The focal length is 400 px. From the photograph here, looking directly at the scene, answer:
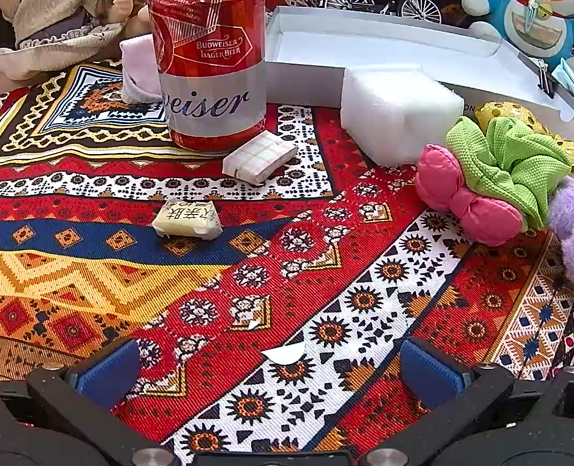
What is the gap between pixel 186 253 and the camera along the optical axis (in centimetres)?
18.7

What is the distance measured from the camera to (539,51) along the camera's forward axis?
43.6 centimetres

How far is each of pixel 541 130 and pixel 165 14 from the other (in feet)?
0.777

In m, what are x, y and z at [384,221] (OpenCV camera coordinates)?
(0.052, -0.006, 0.210)

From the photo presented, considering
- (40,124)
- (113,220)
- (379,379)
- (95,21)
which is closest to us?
(379,379)

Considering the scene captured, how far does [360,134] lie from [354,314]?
12.7 centimetres

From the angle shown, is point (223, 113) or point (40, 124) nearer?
point (223, 113)

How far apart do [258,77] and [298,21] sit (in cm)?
27.8

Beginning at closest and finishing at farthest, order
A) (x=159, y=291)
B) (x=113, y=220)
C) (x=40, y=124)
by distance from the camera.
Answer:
(x=159, y=291)
(x=113, y=220)
(x=40, y=124)

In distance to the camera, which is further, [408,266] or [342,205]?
[342,205]

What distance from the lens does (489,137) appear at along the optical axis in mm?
210

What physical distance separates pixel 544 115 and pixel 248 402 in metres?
0.313

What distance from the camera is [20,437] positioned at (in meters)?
0.053

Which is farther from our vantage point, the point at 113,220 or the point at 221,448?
the point at 113,220

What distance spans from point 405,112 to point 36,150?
0.259 meters

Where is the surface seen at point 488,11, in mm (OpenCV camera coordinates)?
(285, -313, 447)

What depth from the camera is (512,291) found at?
0.178m

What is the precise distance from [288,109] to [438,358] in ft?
0.740

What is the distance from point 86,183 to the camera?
0.224m

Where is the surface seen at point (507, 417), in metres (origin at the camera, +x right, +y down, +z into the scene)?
(0.055, 0.045, 0.080)

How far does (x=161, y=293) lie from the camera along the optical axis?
169 millimetres

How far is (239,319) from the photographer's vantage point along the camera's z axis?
163mm

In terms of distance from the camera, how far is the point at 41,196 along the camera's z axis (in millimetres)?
212
